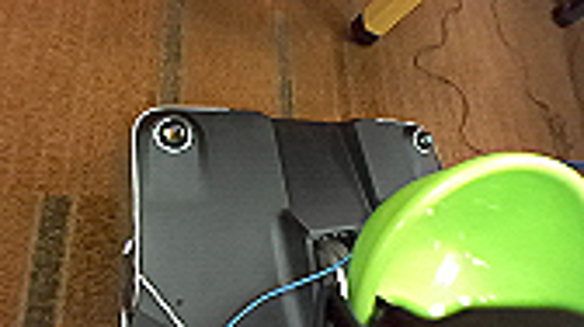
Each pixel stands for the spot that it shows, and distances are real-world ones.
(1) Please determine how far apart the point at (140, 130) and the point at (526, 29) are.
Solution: 229.9 centimetres.
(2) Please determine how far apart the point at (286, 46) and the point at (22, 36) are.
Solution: 65.0 centimetres.
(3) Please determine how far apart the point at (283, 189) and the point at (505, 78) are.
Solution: 163.6 centimetres.
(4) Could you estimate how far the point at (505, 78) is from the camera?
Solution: 161.6 centimetres.
